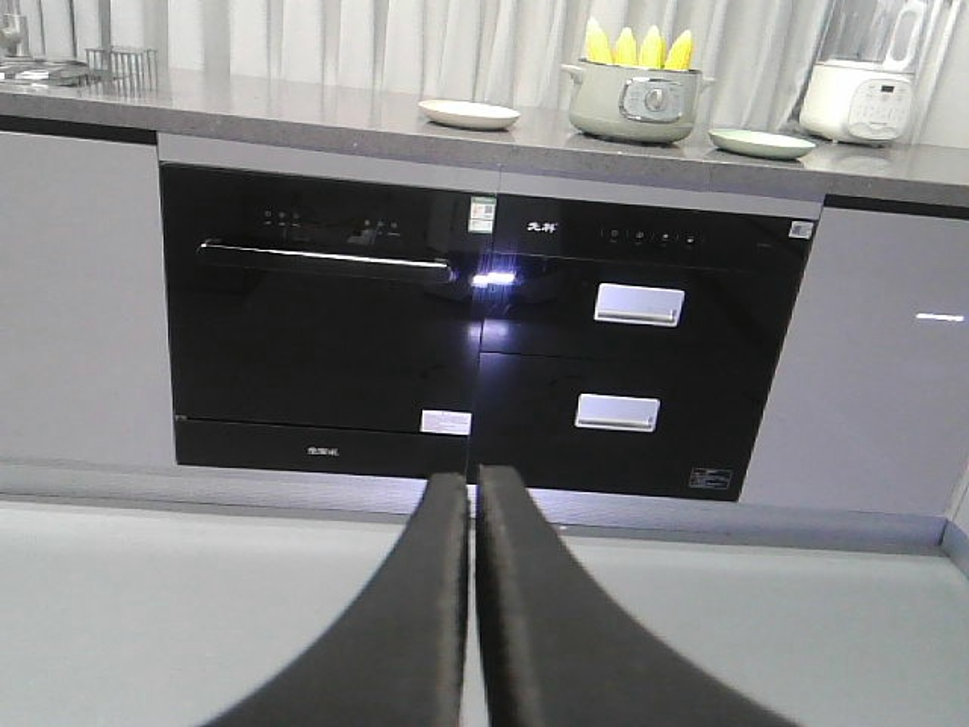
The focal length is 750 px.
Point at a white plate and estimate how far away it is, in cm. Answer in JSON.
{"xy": [468, 111], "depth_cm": 149.9}
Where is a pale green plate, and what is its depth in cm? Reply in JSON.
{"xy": [763, 144], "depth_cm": 136.9}
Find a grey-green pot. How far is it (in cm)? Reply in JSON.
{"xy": [636, 102], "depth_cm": 134.9}
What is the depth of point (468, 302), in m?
1.406
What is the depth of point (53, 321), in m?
1.386
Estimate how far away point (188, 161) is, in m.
1.282
